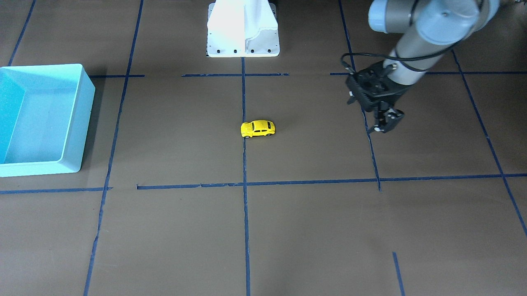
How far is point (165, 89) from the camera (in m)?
0.961
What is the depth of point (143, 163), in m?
0.846
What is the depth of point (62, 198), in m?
0.794
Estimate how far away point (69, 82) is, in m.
0.925
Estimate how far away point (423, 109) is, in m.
0.970
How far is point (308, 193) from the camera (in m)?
0.830
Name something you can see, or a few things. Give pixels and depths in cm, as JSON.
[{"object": "turquoise plastic bin", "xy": [46, 111], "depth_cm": 89.6}]
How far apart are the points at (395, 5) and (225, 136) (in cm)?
56.0
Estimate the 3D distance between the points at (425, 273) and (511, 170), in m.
0.454
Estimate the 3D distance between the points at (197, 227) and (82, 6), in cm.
96.9
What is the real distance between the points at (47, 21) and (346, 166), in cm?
120.2
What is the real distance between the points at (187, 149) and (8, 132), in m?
0.534
